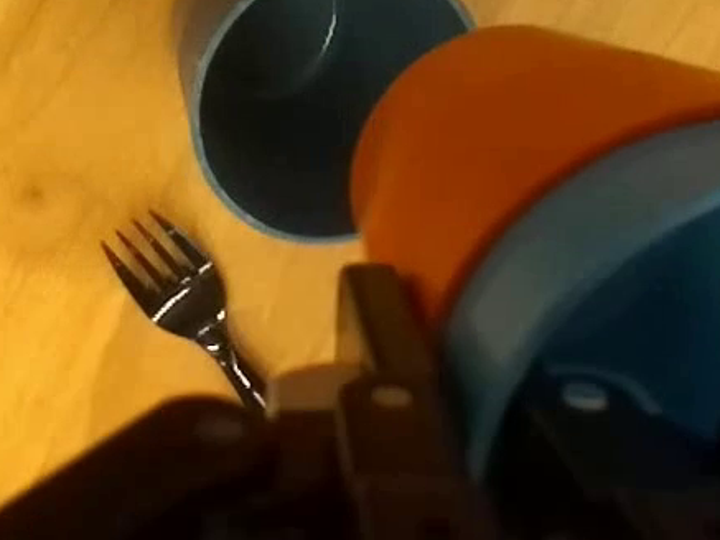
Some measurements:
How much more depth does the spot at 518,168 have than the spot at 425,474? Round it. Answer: approximately 5 centimetres
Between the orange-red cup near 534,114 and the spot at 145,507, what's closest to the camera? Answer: the spot at 145,507
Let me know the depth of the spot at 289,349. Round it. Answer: approximately 43 centimetres
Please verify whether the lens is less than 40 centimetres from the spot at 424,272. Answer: yes
